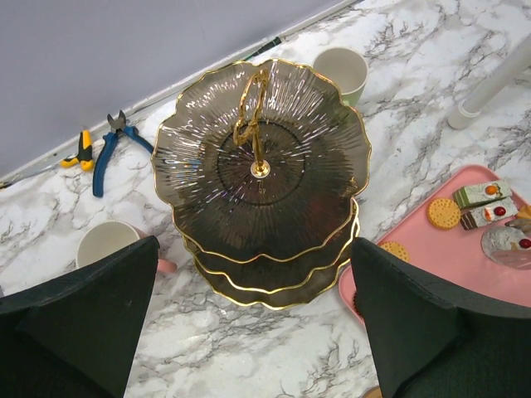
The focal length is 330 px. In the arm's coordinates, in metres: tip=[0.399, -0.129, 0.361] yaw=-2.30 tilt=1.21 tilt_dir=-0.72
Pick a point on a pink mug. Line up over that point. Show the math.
Pink mug: pixel (109, 236)
Spot straight below the gripper: (269, 284)
Error right in the image ≈ -0.211 m
Error up in the image ≈ 0.068 m
Image right, in the arm's axes = (cos(yaw), sin(yaw)) = (cos(-2.30), sin(-2.30)) = (-0.666, -0.746)
Image up, in the arm's axes = (-sin(yaw), cos(yaw)) = (0.746, -0.666)
Move = error right * image right + error up * image up = -0.211 * (-0.666, -0.746) + 0.068 * (0.746, -0.666) = (0.191, 0.112) m
Goal = tip + move = (0.399, -0.129) + (0.191, 0.112) = (0.590, -0.017) m
Length of the move = sqrt(0.191^2 + 0.112^2) = 0.221 m
Lined up to begin with (within 0.02 m)? 0.221 >= 0.02, so no
